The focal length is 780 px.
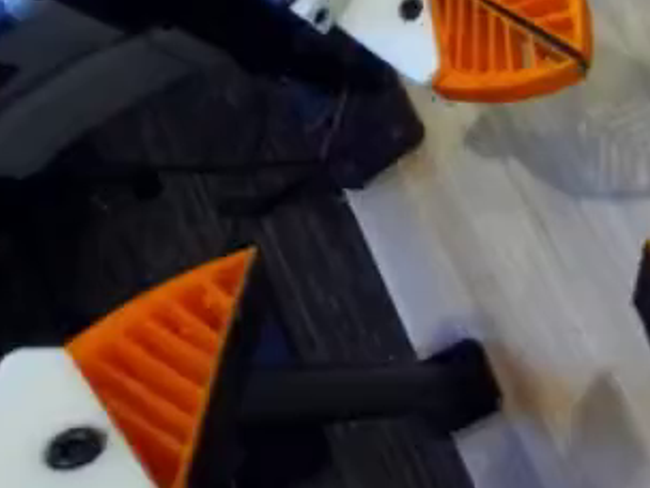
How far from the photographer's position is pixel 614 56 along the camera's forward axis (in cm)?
44.0

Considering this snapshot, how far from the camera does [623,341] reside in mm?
413

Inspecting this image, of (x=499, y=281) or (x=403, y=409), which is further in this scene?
(x=499, y=281)

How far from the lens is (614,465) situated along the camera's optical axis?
0.41m

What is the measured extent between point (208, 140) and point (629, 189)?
1.32 meters

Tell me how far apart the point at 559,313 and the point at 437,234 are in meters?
0.10

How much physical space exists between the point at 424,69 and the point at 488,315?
0.20m

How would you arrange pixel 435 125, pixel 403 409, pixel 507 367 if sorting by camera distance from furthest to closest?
pixel 435 125, pixel 507 367, pixel 403 409

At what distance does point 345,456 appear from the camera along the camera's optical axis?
1.36 meters

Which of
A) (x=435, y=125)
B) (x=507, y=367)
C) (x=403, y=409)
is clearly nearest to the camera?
(x=403, y=409)

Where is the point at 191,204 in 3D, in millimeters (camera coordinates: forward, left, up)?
(1691, 272, 83)

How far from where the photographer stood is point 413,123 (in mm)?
511

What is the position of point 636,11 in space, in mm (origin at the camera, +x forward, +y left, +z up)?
(437, -182, 137)

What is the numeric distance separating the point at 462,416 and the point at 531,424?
0.04 meters

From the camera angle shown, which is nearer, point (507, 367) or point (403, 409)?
point (403, 409)

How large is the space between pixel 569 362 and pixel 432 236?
4.73 inches

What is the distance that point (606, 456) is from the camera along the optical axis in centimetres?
40.9

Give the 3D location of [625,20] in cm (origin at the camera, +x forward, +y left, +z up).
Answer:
(44.0, -17.7, 13.2)

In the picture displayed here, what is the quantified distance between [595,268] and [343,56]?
8.38 inches

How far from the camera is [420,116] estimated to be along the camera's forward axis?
0.52 m

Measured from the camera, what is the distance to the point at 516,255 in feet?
1.51

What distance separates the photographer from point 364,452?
1339 millimetres

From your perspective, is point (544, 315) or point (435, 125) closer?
point (544, 315)
